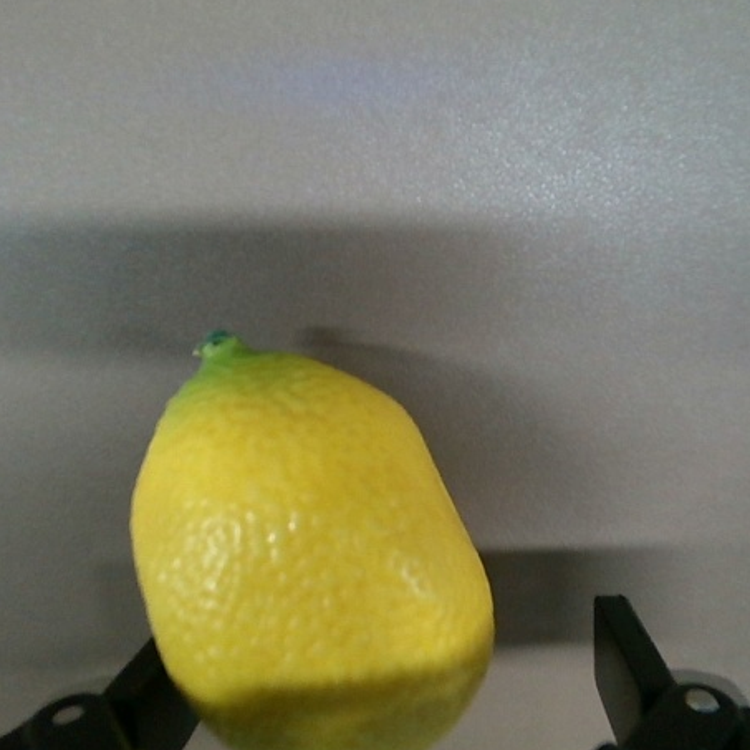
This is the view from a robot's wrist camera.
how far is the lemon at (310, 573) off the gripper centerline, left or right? 1.2 cm to the left
